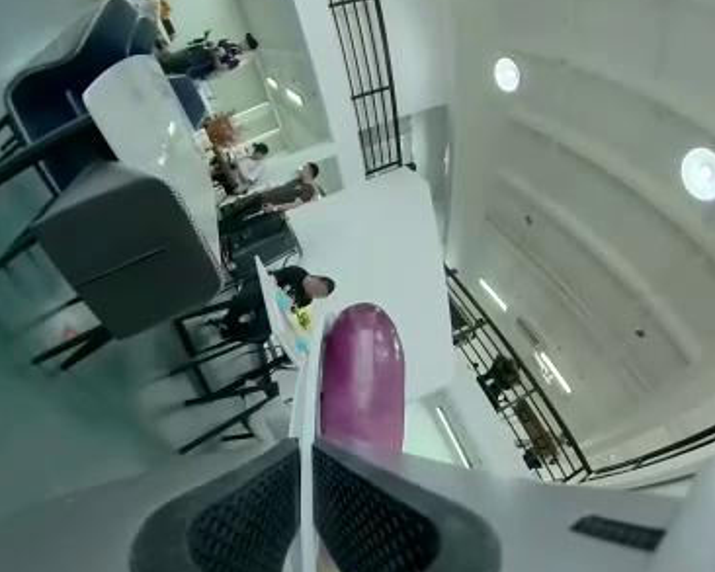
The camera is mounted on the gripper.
Distance of the eggplant at (x=360, y=375) from camera < 13 in? Answer: Yes.
distance from camera to the surface at (x=133, y=233)? Answer: 20.0 in.
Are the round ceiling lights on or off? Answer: The round ceiling lights are on.
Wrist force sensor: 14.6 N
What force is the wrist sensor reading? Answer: The wrist sensor is reading 14.6 N.
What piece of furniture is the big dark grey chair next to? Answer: The dark grey chair is next to a white table.
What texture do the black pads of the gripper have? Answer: A fine raised grid
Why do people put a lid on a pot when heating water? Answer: A lid keeps heat in, so the water boils sooner.
Which object lies further away from the lens, the surface at (x=540, y=299) or the surface at (x=401, y=262)? Answer: The surface at (x=540, y=299).
How far away does the surface at (x=172, y=256) sit from the point where this was shot? Answer: 22.0 in.
